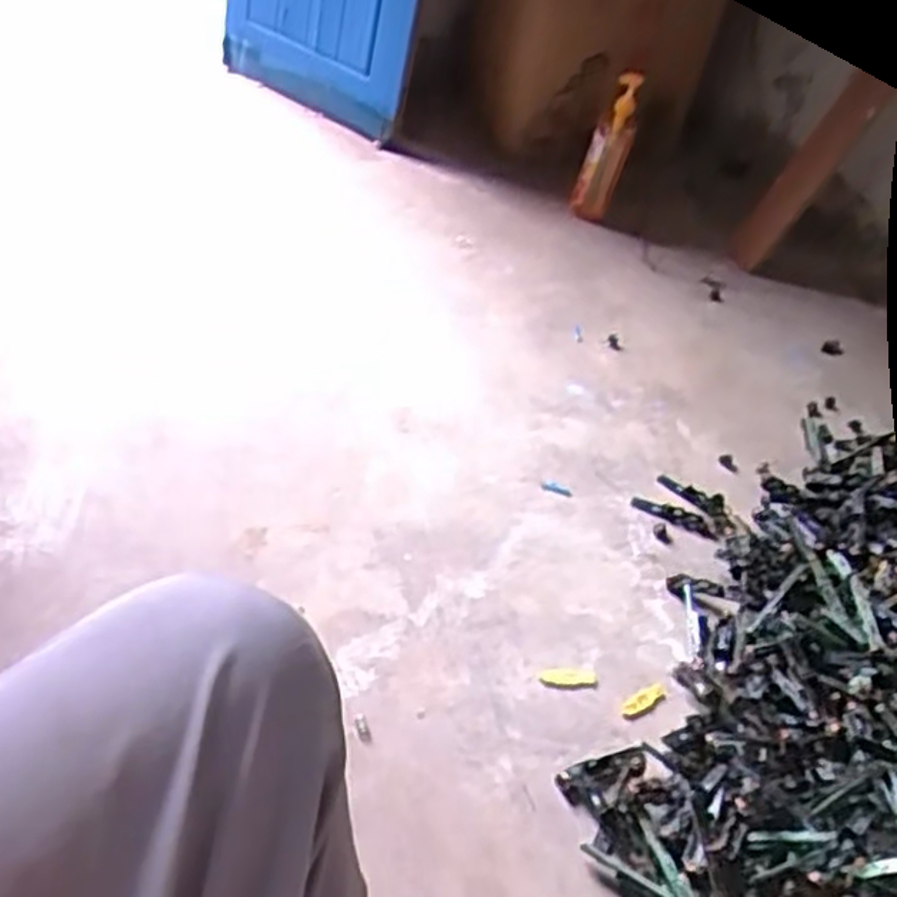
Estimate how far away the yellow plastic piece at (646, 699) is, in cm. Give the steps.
Opposite edges: (621, 716), (664, 688)
True size: about 5.4 cm
Size in pixels = sqrt((664 - 621)^2 + (716 - 688)^2) = 51 px
Focal length: about 920 px
Distance = focal length * true size / size in pixels = 920 * 5.4 / 51 = 97.4 cm
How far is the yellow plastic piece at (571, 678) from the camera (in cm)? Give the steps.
Opposite edges: (538, 677), (597, 679)
True size: about 6.4 cm
Size in pixels = sqrt((597 - 538)^2 + (679 - 677)^2) = 59 px
Distance = focal length * true size / size in pixels = 920 * 6.4 / 59 = 99.8 cm
